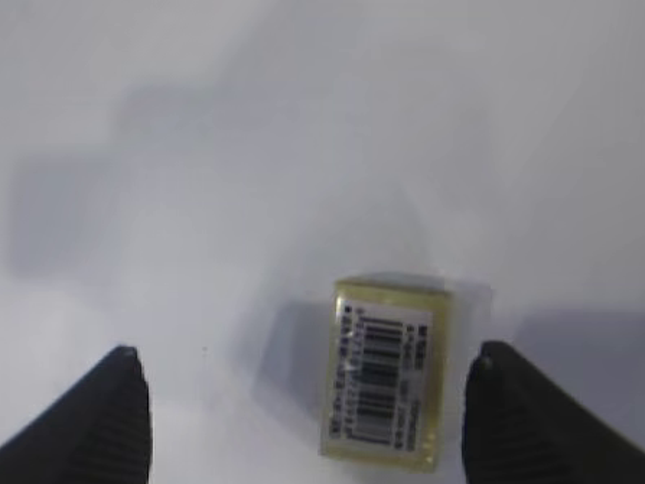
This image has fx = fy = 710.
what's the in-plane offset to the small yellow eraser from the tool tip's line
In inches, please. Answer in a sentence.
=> To aim the arm at the small yellow eraser, jog it 0.6 inches to the right and 0.1 inches down.
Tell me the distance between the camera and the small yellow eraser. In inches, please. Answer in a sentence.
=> As far as I can tell, the small yellow eraser is 4.8 inches from the camera.
